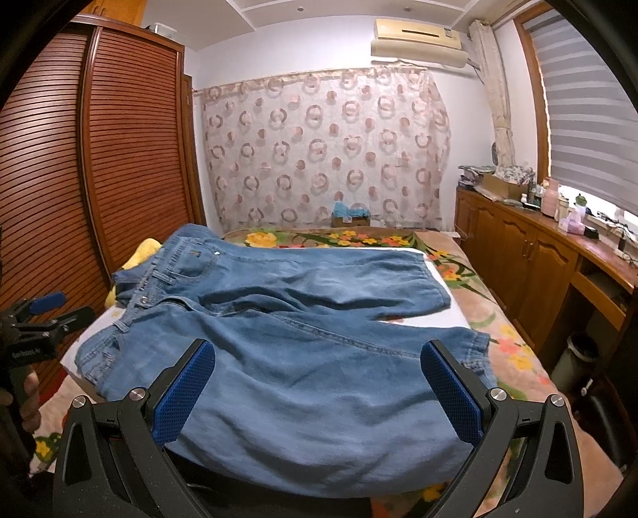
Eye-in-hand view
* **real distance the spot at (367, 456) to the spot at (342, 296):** 25 centimeters
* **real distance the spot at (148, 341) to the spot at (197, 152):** 237 centimeters
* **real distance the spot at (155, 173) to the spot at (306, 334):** 124 centimeters
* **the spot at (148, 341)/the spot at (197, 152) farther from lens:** the spot at (197, 152)
